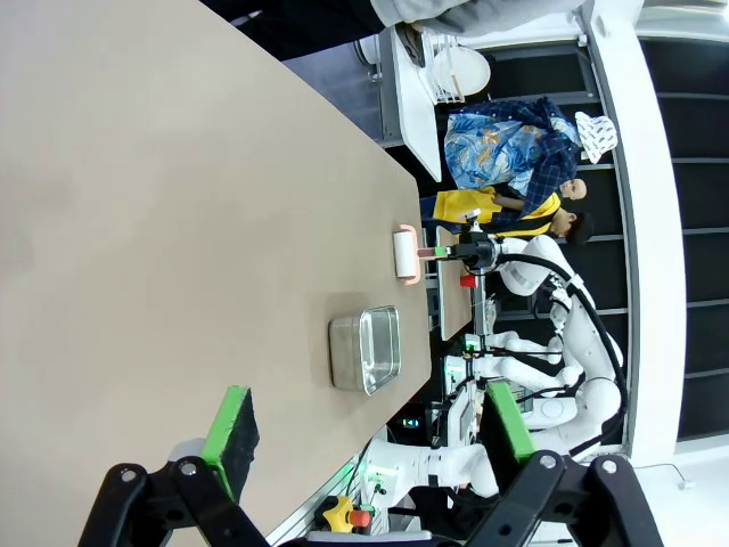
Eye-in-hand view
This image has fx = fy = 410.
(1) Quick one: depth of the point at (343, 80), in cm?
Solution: Roughly 258.7 centimetres.
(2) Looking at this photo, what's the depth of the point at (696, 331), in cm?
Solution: Roughly 340.6 centimetres.
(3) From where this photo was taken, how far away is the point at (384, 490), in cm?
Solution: Roughly 102.4 centimetres.
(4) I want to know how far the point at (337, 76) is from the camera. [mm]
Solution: Roughly 2518 millimetres.
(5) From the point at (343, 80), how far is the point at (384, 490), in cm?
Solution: Roughly 248.7 centimetres.
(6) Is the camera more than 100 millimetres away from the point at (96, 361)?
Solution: Yes.
